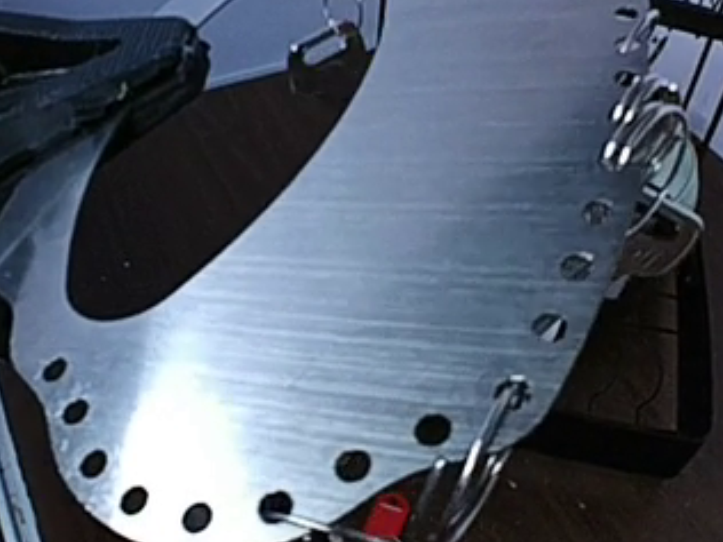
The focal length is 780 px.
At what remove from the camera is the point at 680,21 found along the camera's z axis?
0.44 m

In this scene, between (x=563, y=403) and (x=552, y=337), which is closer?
(x=552, y=337)

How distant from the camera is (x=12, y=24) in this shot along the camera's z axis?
16.7 cm

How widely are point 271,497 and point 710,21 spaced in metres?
0.45

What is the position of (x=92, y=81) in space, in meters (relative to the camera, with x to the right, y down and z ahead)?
(-0.054, -0.037, 0.145)

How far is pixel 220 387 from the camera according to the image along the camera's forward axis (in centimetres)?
9.6

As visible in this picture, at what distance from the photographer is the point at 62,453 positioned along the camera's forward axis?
0.314 feet

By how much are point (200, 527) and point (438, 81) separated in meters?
0.08

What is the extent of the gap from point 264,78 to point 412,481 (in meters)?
0.73

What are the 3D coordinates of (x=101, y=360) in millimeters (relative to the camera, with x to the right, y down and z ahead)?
(-36, 13, 105)

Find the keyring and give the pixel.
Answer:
(470, 492)

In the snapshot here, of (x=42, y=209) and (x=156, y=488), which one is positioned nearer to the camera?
(x=156, y=488)

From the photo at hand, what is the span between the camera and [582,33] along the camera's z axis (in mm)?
124

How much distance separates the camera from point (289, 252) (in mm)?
108

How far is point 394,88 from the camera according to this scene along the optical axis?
12.7 cm

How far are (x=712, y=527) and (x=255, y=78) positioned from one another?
589 millimetres

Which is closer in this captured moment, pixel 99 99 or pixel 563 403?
pixel 99 99

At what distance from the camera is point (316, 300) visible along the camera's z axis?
0.10 m
